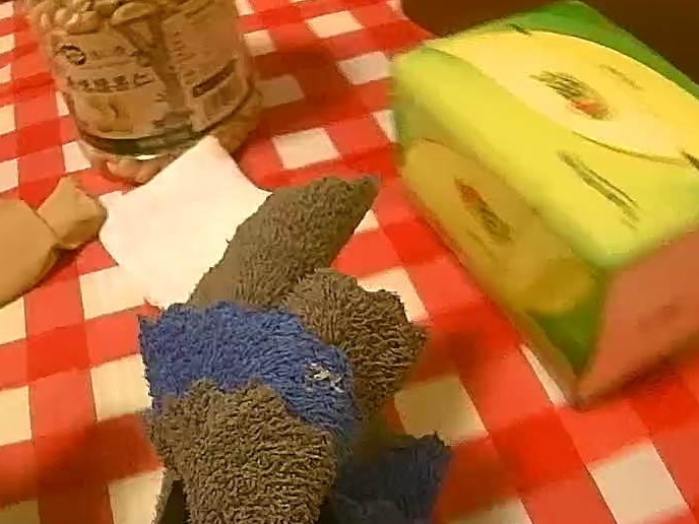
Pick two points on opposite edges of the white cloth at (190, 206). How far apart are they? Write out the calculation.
True size ≈ 7.3 cm
Opposite edges: (124, 270), (235, 163)
Size in pixels = sqrt((235 - 124)^2 + (270 - 163)^2) = 154 px
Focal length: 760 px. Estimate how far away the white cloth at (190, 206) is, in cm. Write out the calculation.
Depth = focal length * true size / size in pixels = 760 * 7.3 / 154 = 36.0 cm
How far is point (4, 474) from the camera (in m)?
0.278
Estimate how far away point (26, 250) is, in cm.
33.9
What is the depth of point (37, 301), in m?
0.336
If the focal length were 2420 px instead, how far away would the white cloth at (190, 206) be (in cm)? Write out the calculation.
Depth = focal length * true size / size in pixels = 2420 * 7.3 / 154 = 114.7 cm
